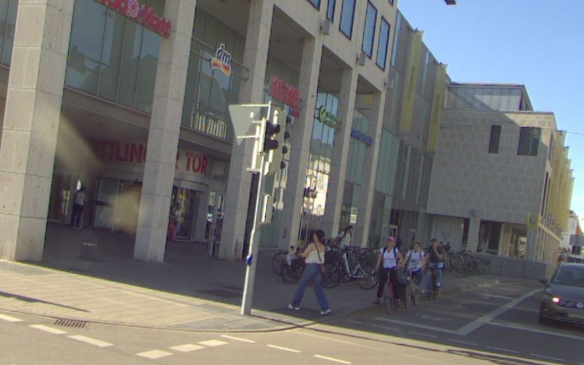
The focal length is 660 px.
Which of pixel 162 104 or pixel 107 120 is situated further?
pixel 107 120

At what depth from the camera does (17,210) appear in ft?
46.0

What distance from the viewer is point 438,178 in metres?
66.3

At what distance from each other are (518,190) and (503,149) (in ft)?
12.7

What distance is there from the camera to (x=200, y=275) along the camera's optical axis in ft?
59.0

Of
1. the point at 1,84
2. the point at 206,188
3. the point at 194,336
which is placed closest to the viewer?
the point at 194,336

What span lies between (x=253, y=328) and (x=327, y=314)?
119 inches

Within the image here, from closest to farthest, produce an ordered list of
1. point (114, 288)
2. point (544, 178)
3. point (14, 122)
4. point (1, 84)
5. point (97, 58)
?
point (114, 288)
point (14, 122)
point (1, 84)
point (97, 58)
point (544, 178)

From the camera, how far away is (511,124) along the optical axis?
64334mm

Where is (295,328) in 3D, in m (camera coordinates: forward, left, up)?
(11.23, -0.05, -2.38)

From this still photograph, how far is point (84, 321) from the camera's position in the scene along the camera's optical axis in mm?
8960

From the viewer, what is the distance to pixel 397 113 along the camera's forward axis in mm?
53502

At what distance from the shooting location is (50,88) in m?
14.5

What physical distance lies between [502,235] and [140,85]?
51716mm

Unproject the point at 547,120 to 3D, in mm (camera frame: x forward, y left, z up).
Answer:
(63271, -22520, 5258)

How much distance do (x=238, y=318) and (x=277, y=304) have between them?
2.78 metres

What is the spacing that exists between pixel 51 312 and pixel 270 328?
3545 mm

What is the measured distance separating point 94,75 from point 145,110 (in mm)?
2985

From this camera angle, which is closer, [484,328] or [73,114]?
[484,328]

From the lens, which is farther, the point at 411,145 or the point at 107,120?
the point at 411,145

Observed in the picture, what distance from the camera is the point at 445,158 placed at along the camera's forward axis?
217ft

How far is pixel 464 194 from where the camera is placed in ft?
214

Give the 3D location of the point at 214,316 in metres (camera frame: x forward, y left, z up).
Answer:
(11.09, 1.33, -2.19)
